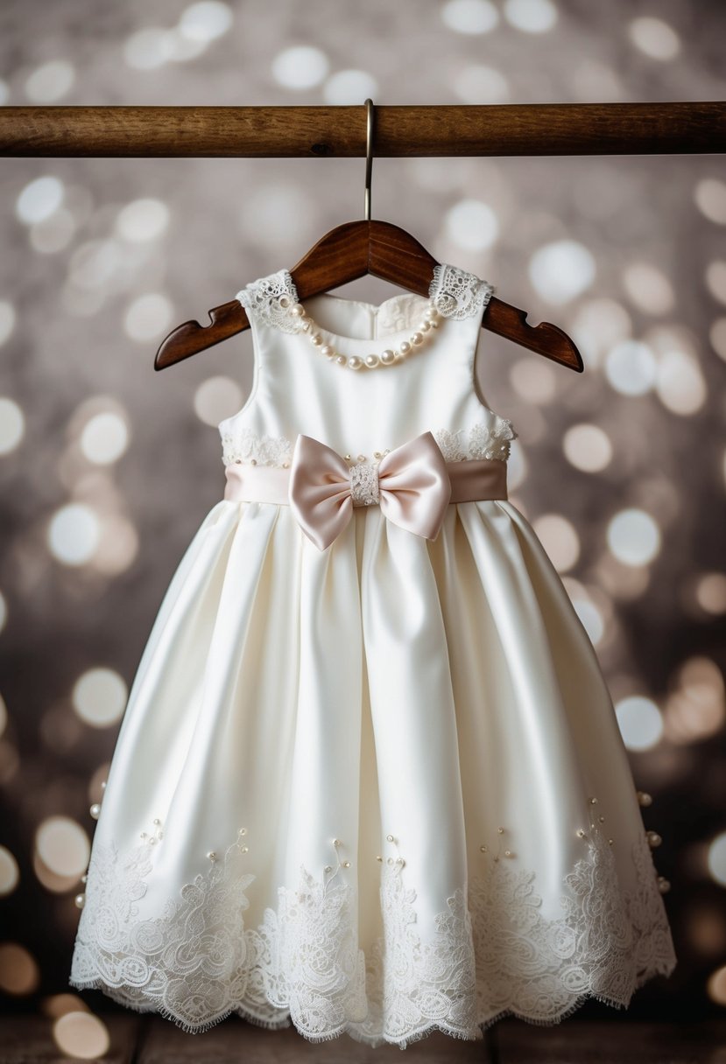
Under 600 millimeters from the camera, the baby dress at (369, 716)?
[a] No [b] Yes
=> a
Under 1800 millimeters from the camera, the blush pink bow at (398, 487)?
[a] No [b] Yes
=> b
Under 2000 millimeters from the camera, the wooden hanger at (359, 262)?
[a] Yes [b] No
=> a
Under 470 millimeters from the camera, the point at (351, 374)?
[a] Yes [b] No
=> b
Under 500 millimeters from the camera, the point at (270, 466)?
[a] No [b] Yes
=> a
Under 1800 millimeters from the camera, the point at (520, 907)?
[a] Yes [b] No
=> a
